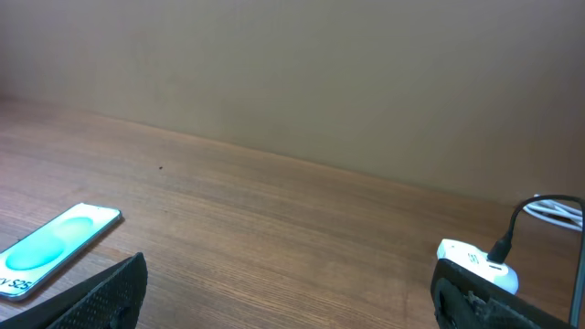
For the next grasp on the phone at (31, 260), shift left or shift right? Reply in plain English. Left.
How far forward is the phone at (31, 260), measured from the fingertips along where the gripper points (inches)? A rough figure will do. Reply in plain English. 6 in.
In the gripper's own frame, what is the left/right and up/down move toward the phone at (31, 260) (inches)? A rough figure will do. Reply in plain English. Go 11 in to the left and 6 in down.
